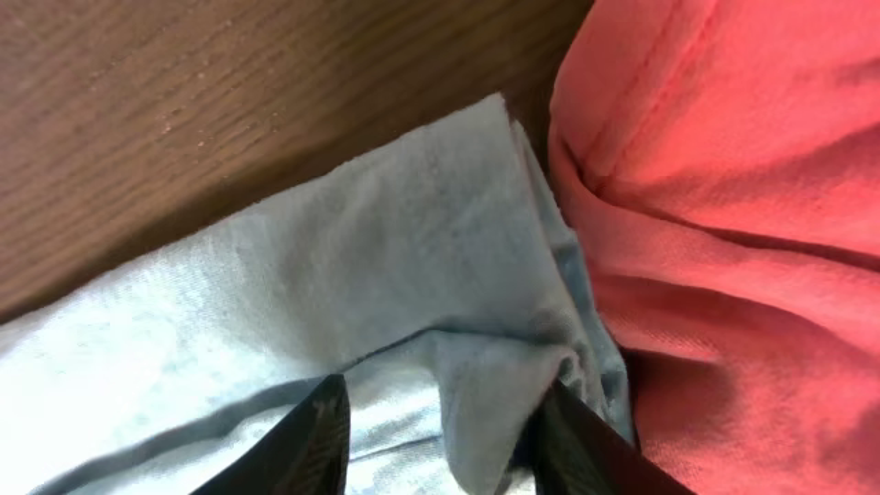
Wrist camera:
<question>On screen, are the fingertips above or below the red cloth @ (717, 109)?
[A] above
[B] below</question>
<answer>B</answer>
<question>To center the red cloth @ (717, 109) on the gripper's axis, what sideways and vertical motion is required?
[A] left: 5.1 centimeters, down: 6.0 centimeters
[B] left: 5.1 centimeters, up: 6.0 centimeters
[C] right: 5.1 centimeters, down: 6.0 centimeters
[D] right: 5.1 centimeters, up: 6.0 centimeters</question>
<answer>D</answer>
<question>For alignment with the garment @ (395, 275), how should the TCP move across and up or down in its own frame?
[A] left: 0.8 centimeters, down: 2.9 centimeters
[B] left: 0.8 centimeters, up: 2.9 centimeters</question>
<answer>B</answer>
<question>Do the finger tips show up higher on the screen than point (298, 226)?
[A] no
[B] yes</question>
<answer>A</answer>
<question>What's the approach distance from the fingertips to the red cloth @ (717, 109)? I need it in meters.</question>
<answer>0.011 meters</answer>
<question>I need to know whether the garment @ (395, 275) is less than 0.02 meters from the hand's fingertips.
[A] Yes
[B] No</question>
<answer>B</answer>
